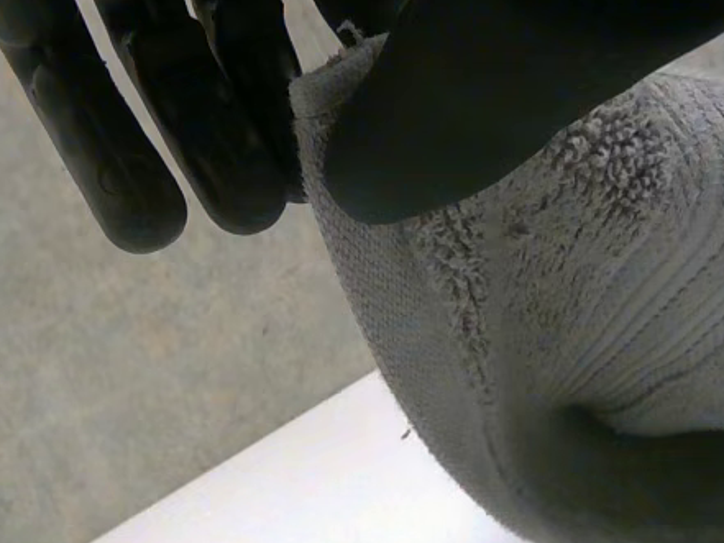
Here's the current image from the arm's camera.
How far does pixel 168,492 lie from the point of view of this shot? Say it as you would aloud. sixty-seven centimetres
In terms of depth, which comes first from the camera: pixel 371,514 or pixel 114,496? pixel 371,514
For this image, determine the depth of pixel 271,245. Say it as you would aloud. sixty-eight centimetres
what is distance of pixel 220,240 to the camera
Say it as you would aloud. sixty-six centimetres
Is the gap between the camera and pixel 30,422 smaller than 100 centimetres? yes
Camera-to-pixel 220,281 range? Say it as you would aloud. sixty-seven centimetres
